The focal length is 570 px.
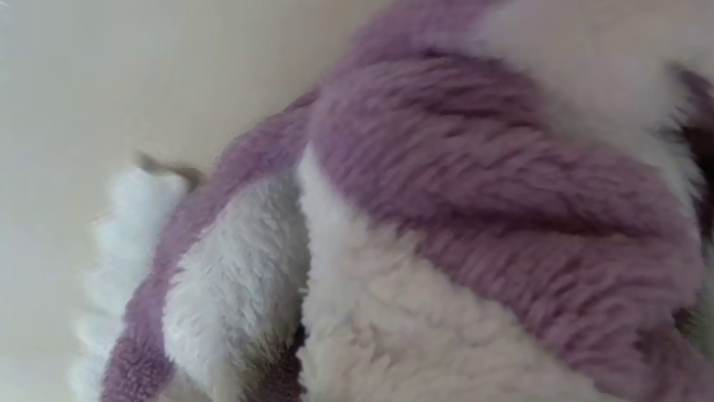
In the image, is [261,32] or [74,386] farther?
[74,386]

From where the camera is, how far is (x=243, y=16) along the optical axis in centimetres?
9.7

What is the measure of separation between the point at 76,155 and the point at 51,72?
1.6 cm

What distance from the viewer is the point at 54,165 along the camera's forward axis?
0.366ft

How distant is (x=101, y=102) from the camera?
106 mm

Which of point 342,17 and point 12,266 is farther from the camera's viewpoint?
point 12,266

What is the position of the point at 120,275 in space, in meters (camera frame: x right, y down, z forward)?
(-0.049, 0.016, 0.123)

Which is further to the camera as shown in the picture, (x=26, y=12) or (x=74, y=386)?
(x=74, y=386)

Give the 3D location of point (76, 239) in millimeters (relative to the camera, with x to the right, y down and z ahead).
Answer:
(-56, 8, 119)

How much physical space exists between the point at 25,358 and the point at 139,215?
48mm

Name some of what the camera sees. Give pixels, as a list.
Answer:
- towel (511, 237)

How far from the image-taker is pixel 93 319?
0.418 feet

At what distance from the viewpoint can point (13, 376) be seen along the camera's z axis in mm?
135

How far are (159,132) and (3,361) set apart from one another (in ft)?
0.231

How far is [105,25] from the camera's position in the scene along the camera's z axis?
0.099m

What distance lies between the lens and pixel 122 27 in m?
0.099

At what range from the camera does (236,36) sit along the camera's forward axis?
99 mm
